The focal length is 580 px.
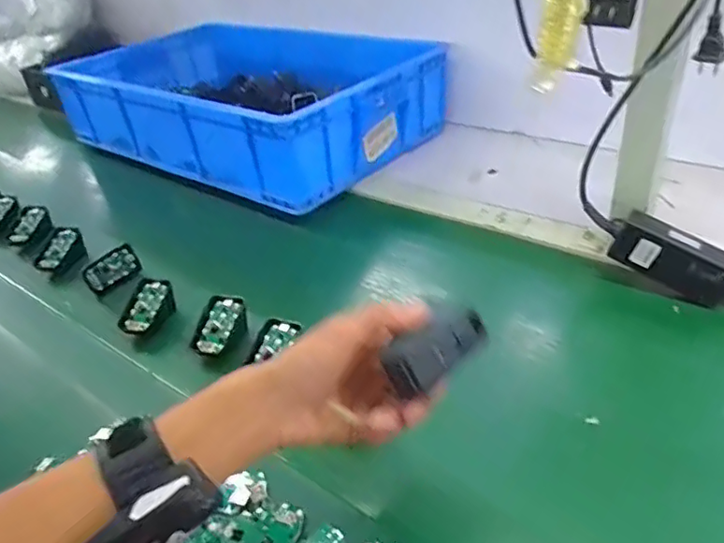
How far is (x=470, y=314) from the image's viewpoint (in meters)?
0.36

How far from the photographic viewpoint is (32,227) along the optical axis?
828 mm

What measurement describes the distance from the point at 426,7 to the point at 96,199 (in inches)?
46.23

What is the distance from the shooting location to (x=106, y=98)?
3.204ft

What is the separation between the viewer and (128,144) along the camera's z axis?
98.7 cm

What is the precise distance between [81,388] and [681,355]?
3.164 feet

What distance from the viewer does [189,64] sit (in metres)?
1.27

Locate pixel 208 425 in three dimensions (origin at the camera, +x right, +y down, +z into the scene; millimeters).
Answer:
(-91, 91, 339)

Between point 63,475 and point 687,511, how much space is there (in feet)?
1.99

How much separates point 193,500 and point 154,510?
22 millimetres

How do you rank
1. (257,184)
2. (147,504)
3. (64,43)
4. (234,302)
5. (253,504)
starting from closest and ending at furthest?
1. (147,504)
2. (253,504)
3. (234,302)
4. (257,184)
5. (64,43)

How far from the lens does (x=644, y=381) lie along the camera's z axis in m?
0.63

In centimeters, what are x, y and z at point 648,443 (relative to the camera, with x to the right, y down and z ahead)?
(31.5, 18.9, 63.2)

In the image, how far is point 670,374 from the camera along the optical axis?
0.62m

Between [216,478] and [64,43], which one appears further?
[64,43]

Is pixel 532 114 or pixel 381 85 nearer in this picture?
pixel 381 85

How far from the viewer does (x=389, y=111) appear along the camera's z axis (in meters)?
0.89

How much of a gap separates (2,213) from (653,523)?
3.266 ft

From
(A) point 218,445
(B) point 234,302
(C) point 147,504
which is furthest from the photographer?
(B) point 234,302

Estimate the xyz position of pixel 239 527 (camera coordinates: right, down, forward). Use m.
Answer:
(-0.089, 0.186, 0.418)

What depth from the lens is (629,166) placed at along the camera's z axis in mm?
583

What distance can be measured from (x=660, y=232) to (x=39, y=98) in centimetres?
147.6

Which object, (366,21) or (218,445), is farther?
(366,21)
